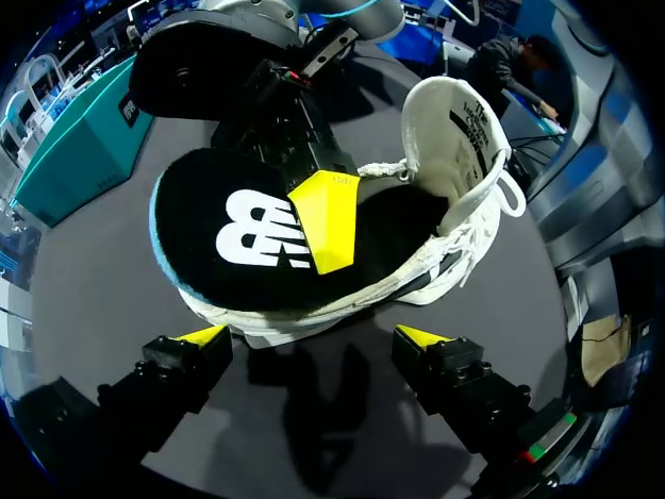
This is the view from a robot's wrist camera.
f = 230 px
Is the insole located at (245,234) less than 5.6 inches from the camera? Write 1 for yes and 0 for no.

1

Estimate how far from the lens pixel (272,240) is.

3.1 inches

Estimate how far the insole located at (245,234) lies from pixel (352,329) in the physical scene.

5.6 inches

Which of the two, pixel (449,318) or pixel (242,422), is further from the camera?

Pixel (449,318)

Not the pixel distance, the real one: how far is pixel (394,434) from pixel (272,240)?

7.8 inches

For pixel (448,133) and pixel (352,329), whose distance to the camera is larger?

Pixel (352,329)

